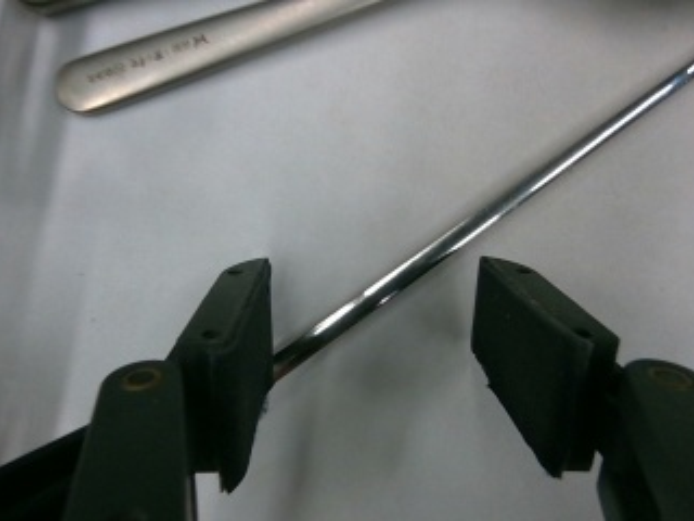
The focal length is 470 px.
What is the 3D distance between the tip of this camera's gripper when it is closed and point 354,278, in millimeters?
6

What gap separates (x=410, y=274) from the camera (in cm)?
11.4

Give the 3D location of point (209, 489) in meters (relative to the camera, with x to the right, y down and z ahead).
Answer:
(-0.032, 0.054, 0.109)

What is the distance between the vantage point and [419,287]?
0.373ft

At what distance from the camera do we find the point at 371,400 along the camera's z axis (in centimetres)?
11.4

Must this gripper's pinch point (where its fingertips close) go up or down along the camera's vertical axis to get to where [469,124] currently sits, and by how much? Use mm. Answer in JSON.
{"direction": "up", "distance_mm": 40}

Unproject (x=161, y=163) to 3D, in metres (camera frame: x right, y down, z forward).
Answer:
(-0.045, -0.023, 0.113)

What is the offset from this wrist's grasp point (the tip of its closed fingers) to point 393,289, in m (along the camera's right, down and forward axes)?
(0.004, -0.001, 0.000)

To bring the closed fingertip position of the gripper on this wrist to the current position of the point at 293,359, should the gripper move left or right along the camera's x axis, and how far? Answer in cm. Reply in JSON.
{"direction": "left", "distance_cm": 2.0}

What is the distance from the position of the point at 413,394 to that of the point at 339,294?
30mm

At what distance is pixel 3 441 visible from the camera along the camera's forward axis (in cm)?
11.4

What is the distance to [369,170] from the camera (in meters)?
0.113

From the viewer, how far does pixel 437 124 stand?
0.113 m

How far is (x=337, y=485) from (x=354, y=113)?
0.090 m

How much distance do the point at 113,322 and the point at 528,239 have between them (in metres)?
0.103

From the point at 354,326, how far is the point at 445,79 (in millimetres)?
63

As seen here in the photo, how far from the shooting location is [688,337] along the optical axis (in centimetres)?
11.4

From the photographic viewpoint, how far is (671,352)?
0.114m

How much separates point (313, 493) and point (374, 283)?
2.12 inches

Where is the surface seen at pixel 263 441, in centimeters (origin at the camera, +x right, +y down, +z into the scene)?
(-2.1, 4.4, 11.5)

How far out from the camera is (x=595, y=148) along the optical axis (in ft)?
0.371

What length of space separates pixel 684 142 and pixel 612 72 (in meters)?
0.024
